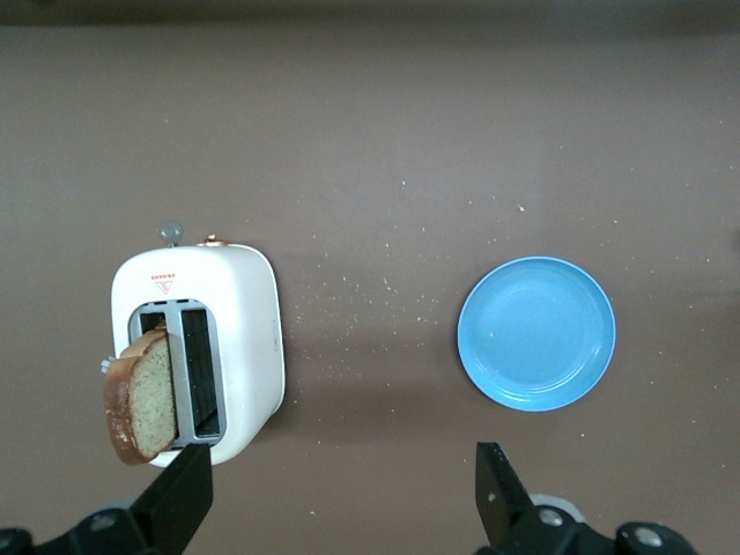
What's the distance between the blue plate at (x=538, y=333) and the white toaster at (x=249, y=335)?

roughly 36.1 centimetres

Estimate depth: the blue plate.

I'd say 57.9 centimetres.

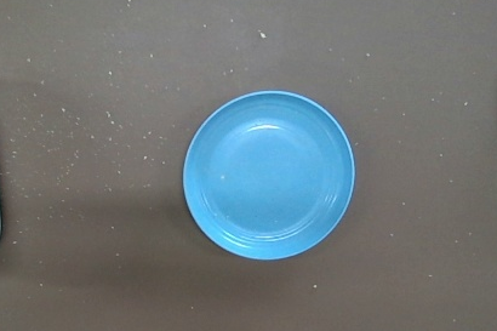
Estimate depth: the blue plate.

I'd say 56.1 centimetres.

